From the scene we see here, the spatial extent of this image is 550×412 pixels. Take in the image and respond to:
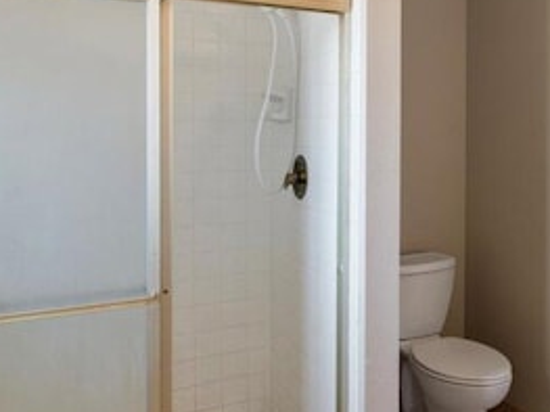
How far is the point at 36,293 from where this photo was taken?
5.38 feet

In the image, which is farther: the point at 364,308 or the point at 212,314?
the point at 212,314

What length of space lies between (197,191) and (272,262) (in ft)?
1.37

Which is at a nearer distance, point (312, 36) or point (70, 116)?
point (70, 116)

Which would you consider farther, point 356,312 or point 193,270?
point 193,270

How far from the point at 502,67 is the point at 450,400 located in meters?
1.46

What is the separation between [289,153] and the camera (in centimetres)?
218

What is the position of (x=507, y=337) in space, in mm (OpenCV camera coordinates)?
(1079, 610, 2589)

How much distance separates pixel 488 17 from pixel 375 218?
1451 mm

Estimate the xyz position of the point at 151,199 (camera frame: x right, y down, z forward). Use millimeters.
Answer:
(-315, -25, 1684)

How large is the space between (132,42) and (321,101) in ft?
2.08

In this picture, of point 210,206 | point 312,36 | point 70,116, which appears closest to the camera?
point 70,116

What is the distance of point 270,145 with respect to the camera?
2.22 m

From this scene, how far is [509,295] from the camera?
255 cm

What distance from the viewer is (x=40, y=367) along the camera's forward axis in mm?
1668

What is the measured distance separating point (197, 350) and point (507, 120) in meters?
1.66

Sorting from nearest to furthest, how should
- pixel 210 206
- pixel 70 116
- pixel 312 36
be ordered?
pixel 70 116 < pixel 312 36 < pixel 210 206

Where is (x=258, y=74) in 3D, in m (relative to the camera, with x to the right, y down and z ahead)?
(-0.05, -0.50, 2.18)

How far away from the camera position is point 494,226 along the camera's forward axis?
8.65 ft

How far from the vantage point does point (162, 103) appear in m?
1.65

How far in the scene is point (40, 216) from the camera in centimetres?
162

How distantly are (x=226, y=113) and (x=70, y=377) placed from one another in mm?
1004

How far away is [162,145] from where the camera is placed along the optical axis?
5.47ft
